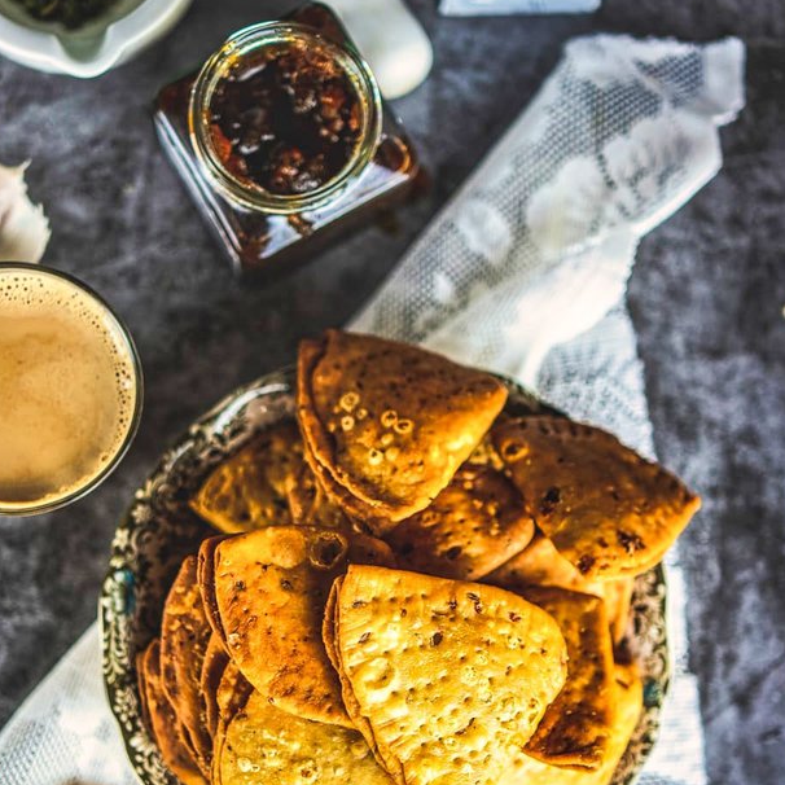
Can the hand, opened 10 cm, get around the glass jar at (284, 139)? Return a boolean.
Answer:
True
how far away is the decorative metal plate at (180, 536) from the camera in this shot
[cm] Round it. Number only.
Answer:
59
